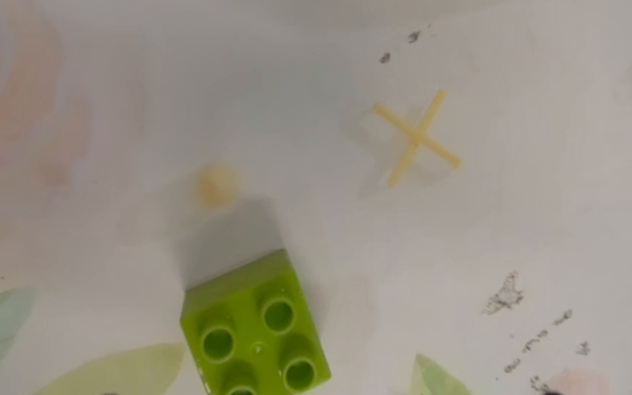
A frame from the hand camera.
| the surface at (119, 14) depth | 13.4 cm |
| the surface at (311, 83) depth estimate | 14.6 cm |
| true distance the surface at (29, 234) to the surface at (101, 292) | 2.4 cm |
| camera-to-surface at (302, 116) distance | 14.7 cm |
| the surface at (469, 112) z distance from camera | 15.6 cm |
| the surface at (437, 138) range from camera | 15.6 cm |
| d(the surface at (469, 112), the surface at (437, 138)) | 1.4 cm |
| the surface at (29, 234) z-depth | 13.9 cm |
